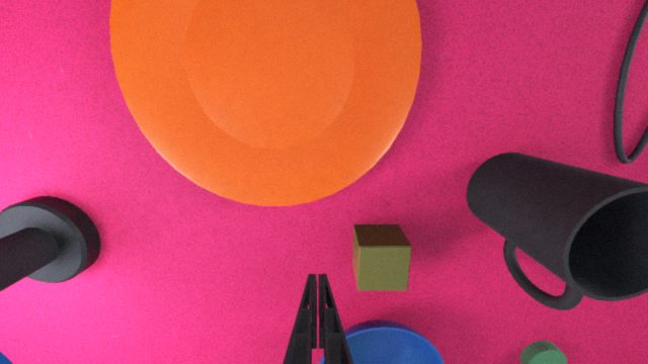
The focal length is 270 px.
Prompt: vertical offset, wrist-cam image, gripper line to the plate at [268, 89]
Round it.
Response: Shift 5 in up to line up.

Prompt: How do I get my jaws over to the bowl at [389, 343]? Need all three directions. Round it.
Response: The move is 3 in right, 7 in down and 4 in forward.

Prompt: quick check: the cube at [381, 256] left or right of the tool tip
Response: Right.

Prompt: Camera view: the mug at [552, 219] left or right of the gripper?
Response: Should be right.

Prompt: Is 20 in more than the distance from the fingertips to the cap at [542, 354]?
Response: Yes.

